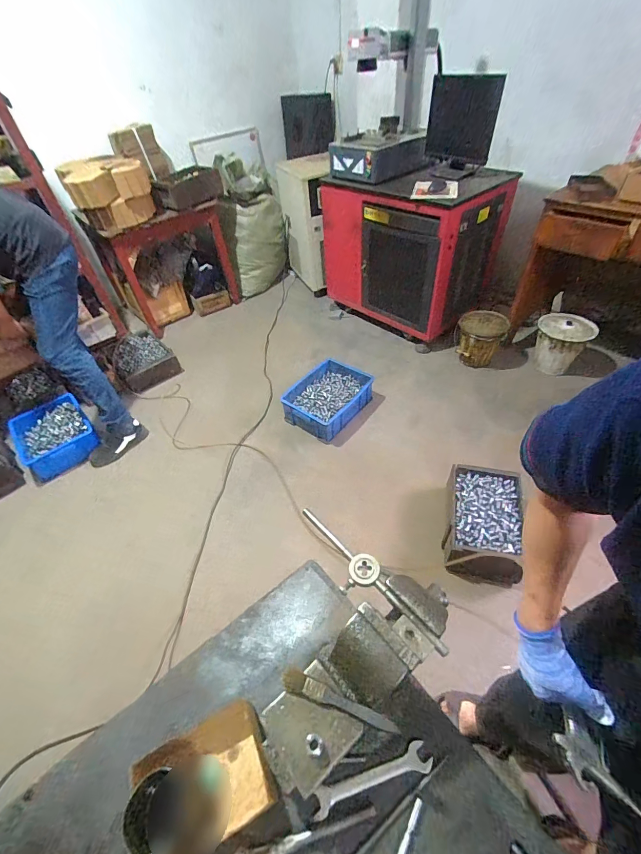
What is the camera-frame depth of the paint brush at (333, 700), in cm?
45.5
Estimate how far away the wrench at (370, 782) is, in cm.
48.5
